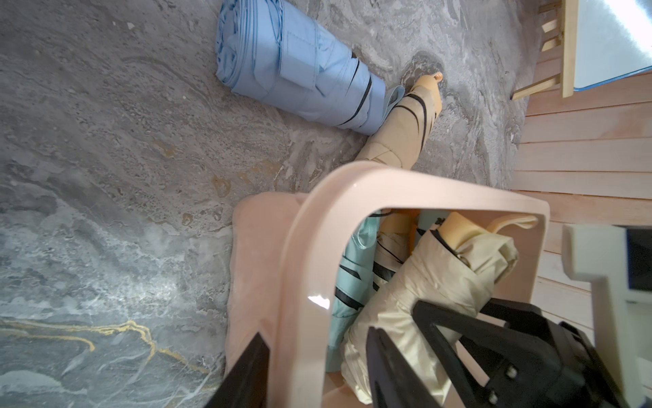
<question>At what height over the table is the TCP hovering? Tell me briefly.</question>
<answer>To bring its tips level with the table, the hand must descend 4.7 inches.</answer>
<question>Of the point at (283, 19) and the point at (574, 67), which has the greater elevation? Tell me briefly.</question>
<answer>Of the point at (283, 19) and the point at (574, 67), the point at (574, 67) is higher.</answer>
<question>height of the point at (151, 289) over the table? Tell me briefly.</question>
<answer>Measured up from the table, the point at (151, 289) is at 0.0 inches.</answer>
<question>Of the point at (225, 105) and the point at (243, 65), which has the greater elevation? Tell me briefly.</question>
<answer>Of the point at (225, 105) and the point at (243, 65), the point at (243, 65) is higher.</answer>
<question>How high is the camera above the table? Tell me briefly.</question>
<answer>The camera is 7.4 inches above the table.</answer>
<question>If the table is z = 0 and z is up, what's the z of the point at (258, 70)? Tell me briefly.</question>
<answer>The point at (258, 70) is 1.7 inches above the table.</answer>
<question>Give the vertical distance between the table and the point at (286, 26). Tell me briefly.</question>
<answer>Relative to the table, the height of the point at (286, 26) is 2.0 inches.</answer>
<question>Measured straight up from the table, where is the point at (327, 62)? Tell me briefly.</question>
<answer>The point at (327, 62) is 2.0 inches above the table.</answer>
